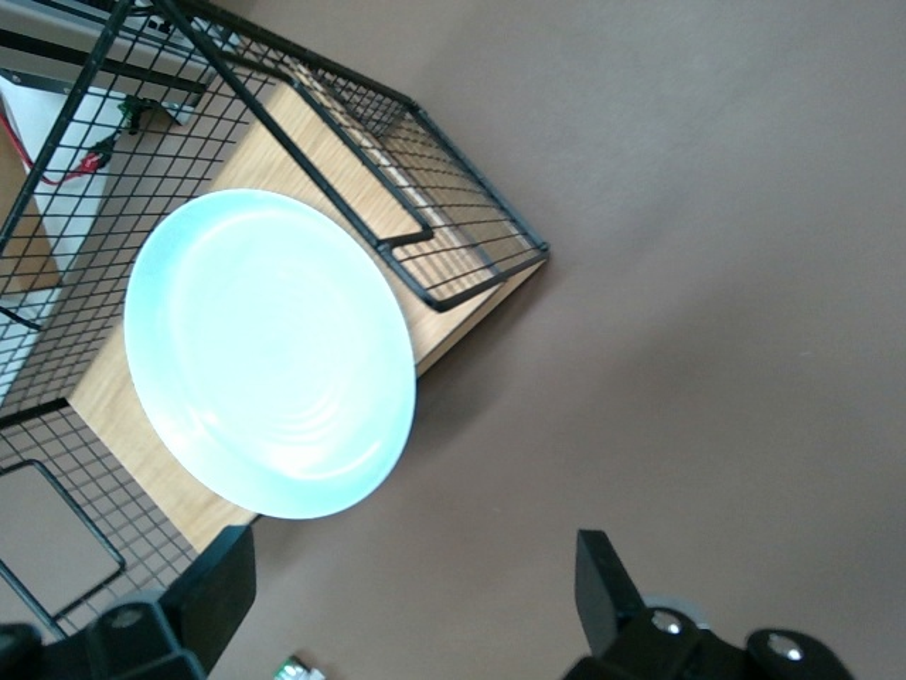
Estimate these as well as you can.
Prompt: Relative to my gripper, is the plate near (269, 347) on the left or the right?
Response: left

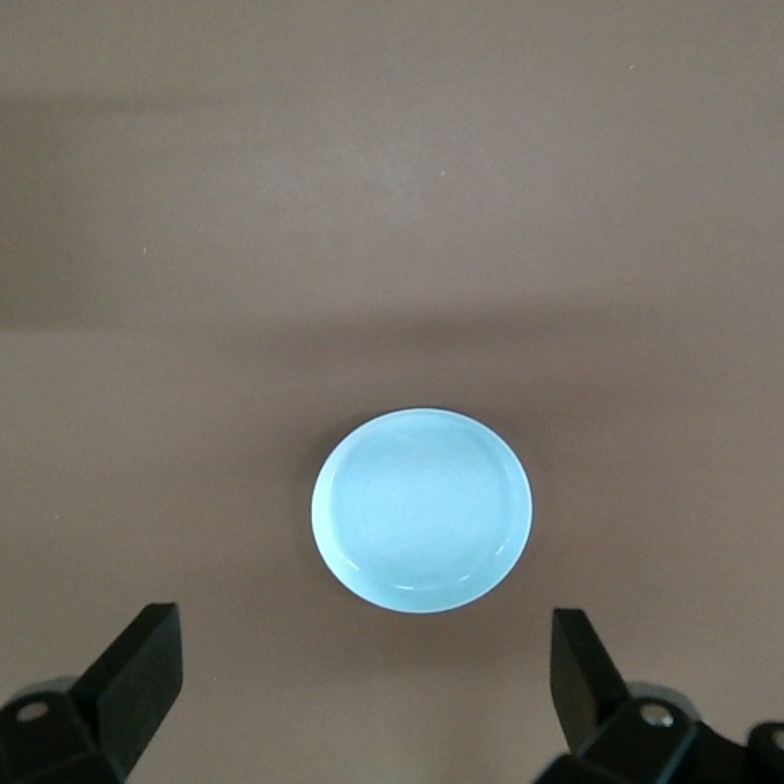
Prompt: Relative to my gripper, is the pale blue plate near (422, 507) on the left or the right?
Response: right

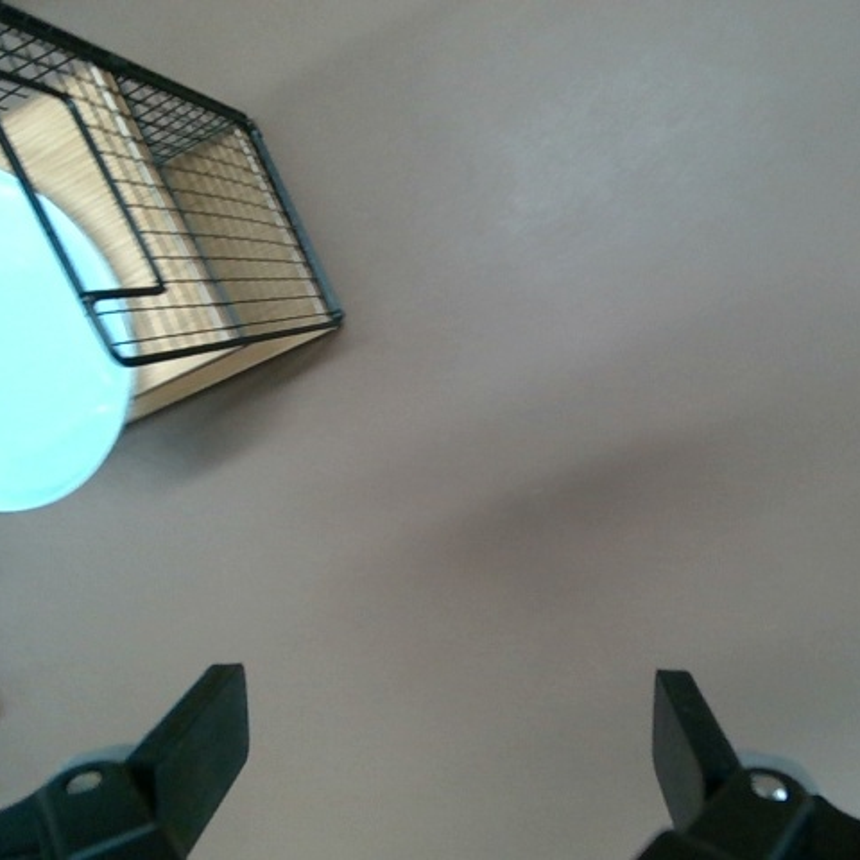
Prompt: Relative to my gripper, is the pale blue plate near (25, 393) on the left or the right?
Response: left

